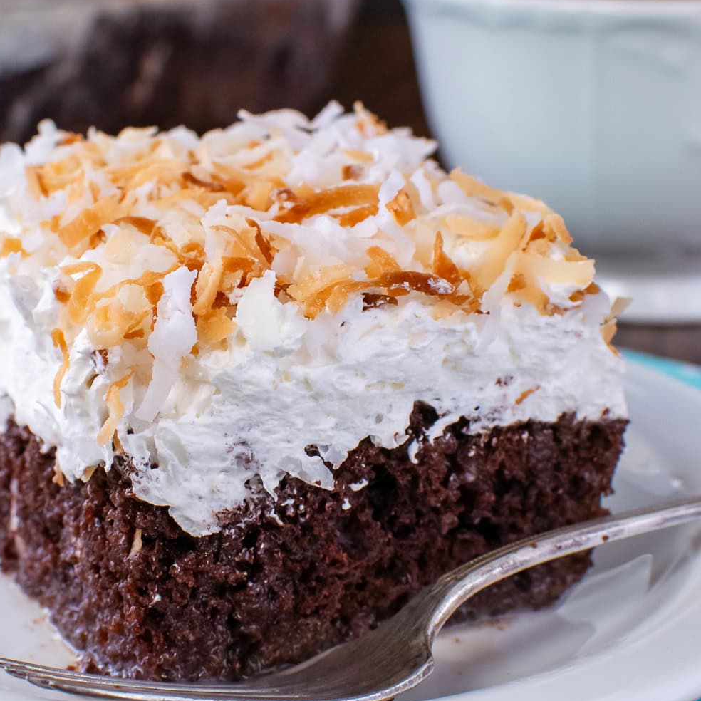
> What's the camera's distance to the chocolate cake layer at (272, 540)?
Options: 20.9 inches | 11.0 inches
11.0 inches
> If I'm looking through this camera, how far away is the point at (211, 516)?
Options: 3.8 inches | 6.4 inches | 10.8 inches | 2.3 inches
10.8 inches
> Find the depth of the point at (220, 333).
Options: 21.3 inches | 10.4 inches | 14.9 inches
10.4 inches
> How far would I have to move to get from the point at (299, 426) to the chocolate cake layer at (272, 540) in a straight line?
0.7 inches
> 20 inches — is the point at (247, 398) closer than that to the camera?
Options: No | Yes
Yes
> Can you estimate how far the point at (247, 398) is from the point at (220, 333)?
0.4 inches
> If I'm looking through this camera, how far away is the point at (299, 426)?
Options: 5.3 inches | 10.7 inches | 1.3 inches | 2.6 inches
10.7 inches
